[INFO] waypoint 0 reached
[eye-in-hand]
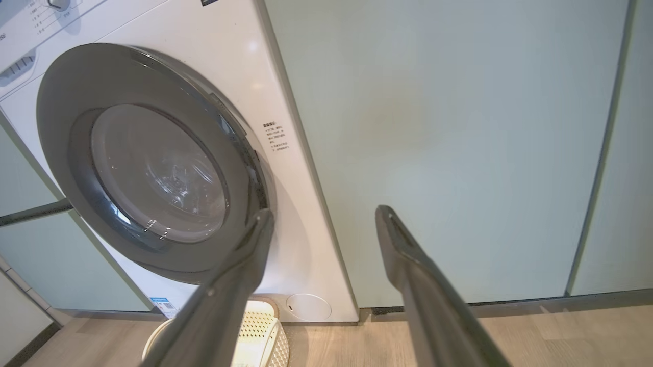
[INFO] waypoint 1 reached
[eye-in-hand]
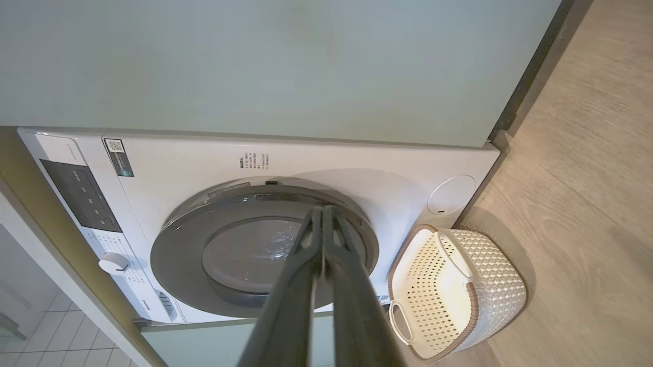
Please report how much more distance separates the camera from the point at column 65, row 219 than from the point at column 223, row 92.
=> roughly 9.2 centimetres
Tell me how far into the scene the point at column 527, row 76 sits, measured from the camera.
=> roughly 39.6 centimetres
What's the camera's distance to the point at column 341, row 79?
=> roughly 33.8 centimetres
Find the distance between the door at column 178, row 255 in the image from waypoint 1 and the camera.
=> roughly 45.2 centimetres
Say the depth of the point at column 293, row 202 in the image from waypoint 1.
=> roughly 41.0 centimetres
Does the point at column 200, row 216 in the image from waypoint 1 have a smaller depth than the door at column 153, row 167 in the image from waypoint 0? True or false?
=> true
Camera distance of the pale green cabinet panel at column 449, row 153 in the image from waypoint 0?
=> roughly 35.6 centimetres
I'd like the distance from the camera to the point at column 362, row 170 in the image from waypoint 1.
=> roughly 44.1 centimetres
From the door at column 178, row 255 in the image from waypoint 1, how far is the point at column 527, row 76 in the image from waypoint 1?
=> roughly 68.2 centimetres
